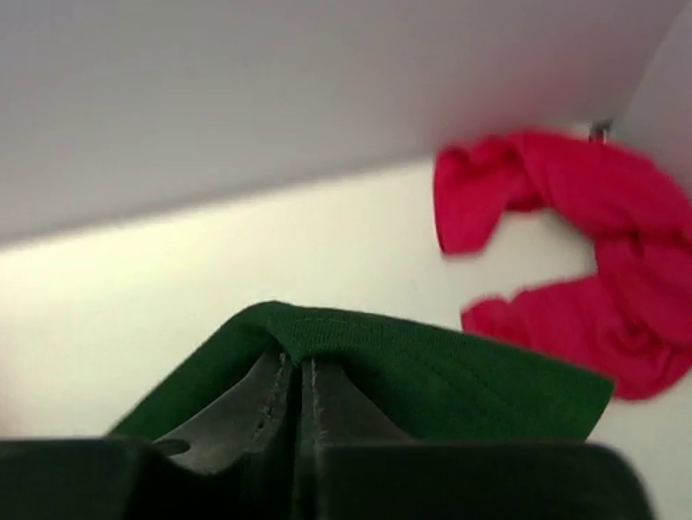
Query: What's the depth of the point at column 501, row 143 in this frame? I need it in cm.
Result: approx. 59.2 centimeters
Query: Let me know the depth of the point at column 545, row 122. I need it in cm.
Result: approx. 60.6 centimeters
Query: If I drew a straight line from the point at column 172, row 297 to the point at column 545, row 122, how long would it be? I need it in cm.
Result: approx. 43.4 centimeters
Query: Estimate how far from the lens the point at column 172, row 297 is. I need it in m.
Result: approx. 0.539 meters
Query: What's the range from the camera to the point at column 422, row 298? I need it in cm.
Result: approx. 53.3 centimeters
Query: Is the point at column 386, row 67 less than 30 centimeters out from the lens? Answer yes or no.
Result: no
